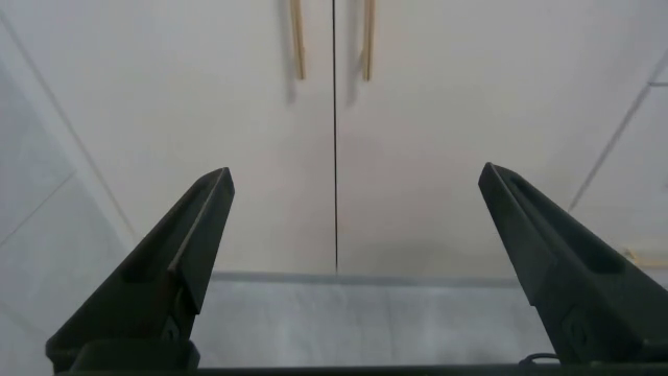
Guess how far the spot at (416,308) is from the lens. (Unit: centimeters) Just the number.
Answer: 81.6
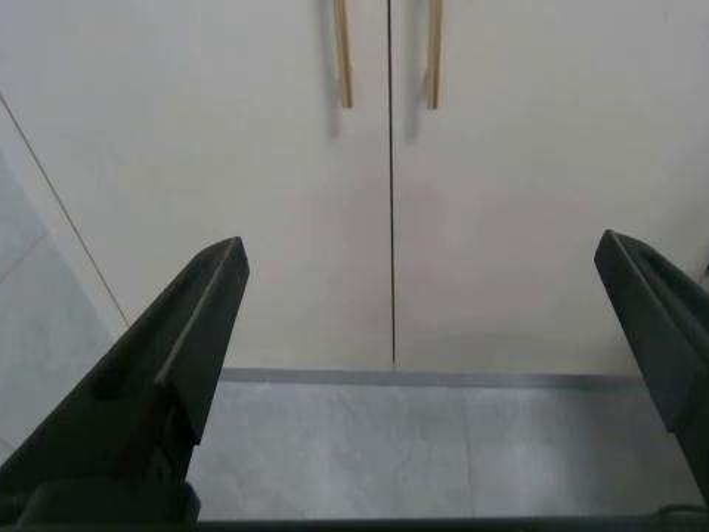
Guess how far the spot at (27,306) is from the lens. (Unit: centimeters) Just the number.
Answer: 58.3
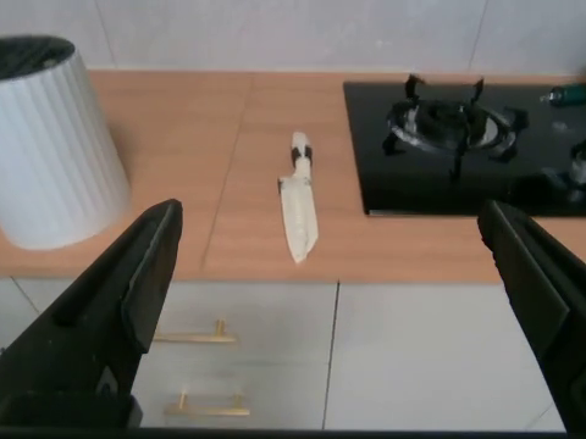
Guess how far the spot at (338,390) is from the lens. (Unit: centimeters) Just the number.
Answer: 68.9
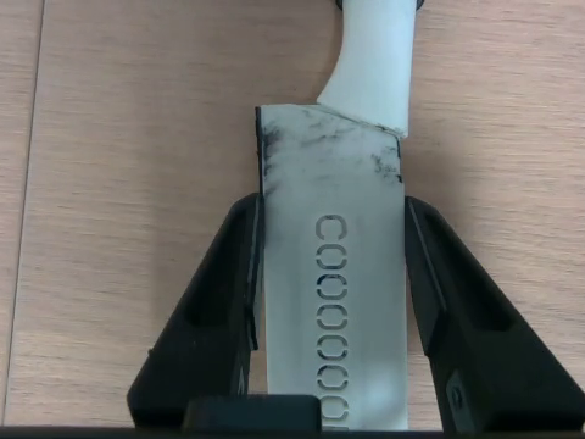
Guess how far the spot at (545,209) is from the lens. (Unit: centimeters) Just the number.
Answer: 13.7
